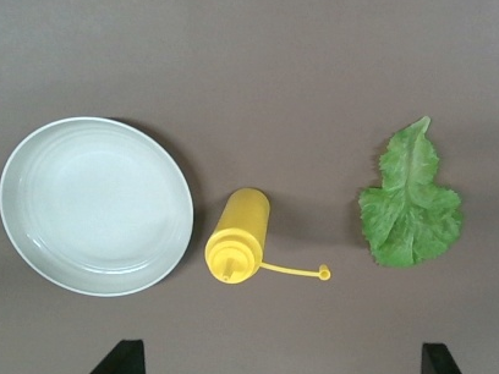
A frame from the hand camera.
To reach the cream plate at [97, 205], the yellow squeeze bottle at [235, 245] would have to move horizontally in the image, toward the left.
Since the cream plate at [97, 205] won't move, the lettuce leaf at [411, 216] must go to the left in the image to meet it.
